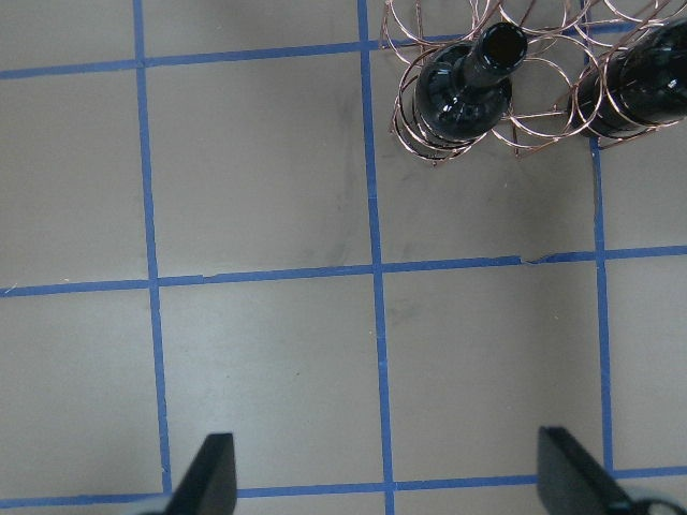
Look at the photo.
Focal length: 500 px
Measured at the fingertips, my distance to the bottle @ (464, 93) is 26.5 centimetres.
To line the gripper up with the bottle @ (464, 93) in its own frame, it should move 7.0 centimetres right and 15.5 centimetres up.
